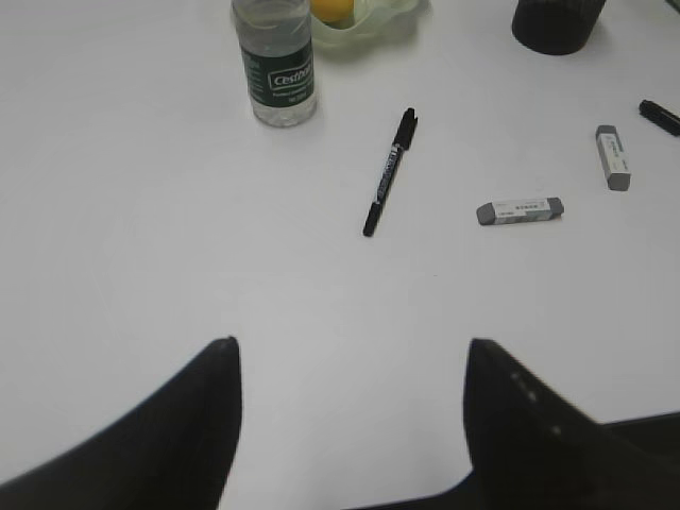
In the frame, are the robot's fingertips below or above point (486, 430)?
above

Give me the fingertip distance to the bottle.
approximately 33.0 cm

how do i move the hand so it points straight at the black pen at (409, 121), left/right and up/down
right 5.6 cm; up 0.1 cm

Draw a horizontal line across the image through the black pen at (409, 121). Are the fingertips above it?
no

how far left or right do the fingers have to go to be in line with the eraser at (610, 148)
right 22.3 cm

